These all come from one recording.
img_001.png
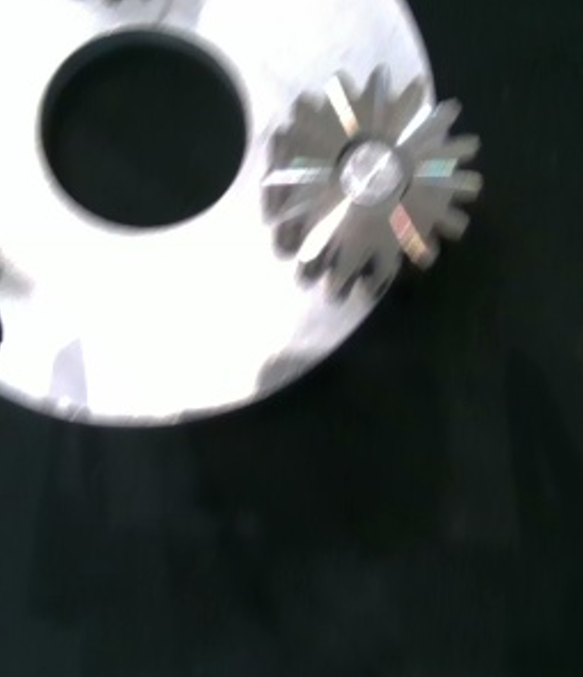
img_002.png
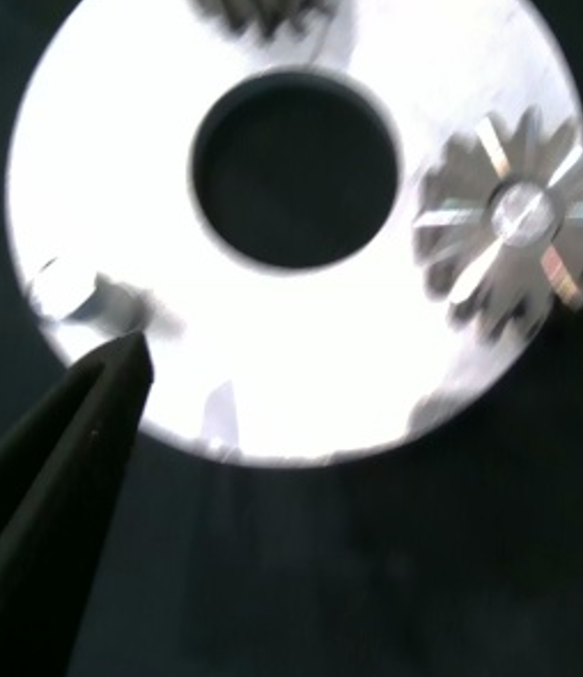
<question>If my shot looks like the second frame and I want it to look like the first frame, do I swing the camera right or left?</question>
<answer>Right.</answer>
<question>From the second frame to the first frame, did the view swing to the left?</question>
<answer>No.</answer>
